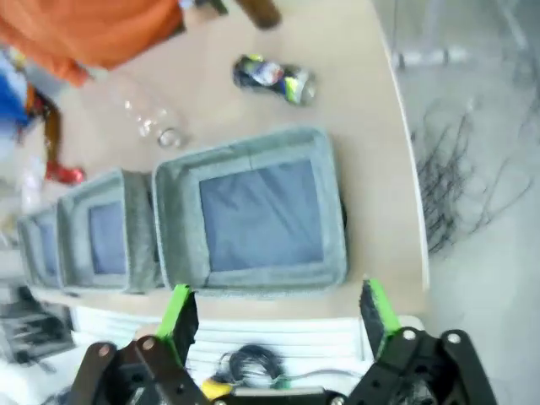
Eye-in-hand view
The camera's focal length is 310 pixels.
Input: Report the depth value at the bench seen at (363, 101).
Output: ~43.6 cm
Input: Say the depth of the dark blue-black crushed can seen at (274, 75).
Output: ~44.2 cm
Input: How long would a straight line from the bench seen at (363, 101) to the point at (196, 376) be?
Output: ~75.0 cm
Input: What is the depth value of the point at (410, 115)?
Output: ~118.3 cm
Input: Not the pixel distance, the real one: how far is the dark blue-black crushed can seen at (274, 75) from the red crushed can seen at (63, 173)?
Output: ~55.9 cm
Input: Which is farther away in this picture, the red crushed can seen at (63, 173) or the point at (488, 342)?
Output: The point at (488, 342)
